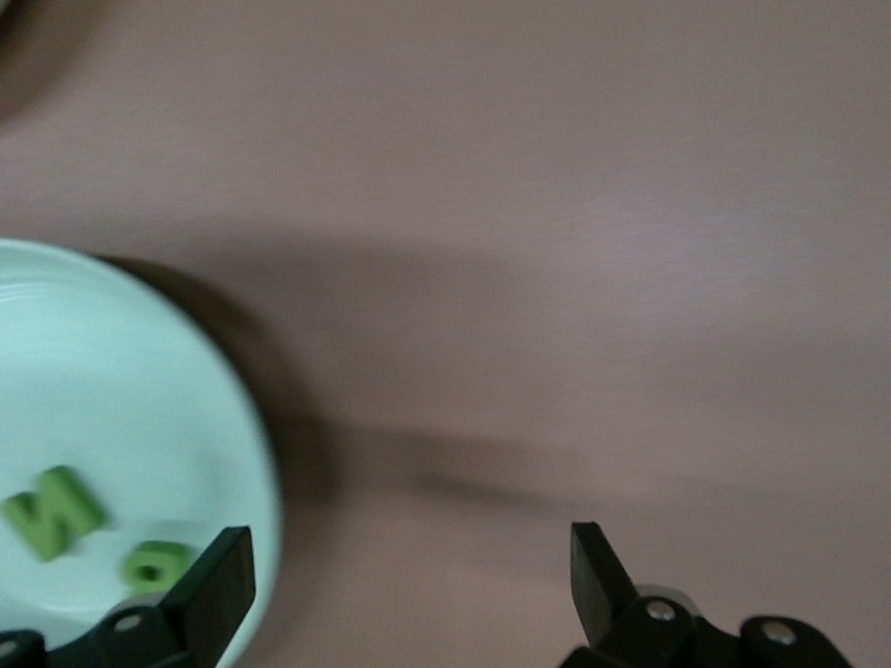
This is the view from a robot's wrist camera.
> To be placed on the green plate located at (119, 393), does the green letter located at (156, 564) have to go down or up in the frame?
up
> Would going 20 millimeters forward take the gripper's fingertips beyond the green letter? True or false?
False.
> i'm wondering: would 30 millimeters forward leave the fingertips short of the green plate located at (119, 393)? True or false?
True.
